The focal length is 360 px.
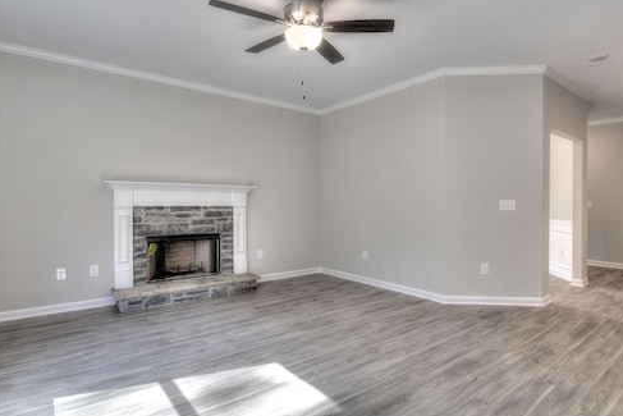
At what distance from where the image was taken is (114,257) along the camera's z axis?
4528mm

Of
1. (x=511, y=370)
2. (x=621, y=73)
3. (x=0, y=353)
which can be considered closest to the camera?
(x=511, y=370)

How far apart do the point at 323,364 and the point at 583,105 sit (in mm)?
5094

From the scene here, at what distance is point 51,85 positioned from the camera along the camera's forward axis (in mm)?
4236

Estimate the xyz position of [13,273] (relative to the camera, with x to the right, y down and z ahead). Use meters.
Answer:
(-3.04, 0.67, 4.04)

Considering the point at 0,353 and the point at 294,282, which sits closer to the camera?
the point at 0,353

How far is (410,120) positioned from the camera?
4720 mm

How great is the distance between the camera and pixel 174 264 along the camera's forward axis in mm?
5128

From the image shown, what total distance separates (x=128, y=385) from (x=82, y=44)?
3324 millimetres

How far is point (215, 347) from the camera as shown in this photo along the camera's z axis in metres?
3.15

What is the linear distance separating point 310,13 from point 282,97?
314 centimetres

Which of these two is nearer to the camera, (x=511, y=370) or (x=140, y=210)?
(x=511, y=370)

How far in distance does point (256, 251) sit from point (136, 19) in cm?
331

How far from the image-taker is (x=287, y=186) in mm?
5954

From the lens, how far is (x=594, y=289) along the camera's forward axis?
15.5ft

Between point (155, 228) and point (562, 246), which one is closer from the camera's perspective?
point (155, 228)

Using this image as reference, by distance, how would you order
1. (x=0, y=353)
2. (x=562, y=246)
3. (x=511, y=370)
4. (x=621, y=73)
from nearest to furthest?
(x=511, y=370) → (x=0, y=353) → (x=621, y=73) → (x=562, y=246)

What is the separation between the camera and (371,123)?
5.30 metres

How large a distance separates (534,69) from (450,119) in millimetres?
1067

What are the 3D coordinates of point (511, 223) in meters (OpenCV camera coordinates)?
(2.39, 0.18, 4.11)

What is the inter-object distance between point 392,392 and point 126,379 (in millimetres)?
1825

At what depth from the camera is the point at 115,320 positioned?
395 centimetres

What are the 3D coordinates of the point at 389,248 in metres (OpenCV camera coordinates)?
(1.12, 0.58, 5.02)
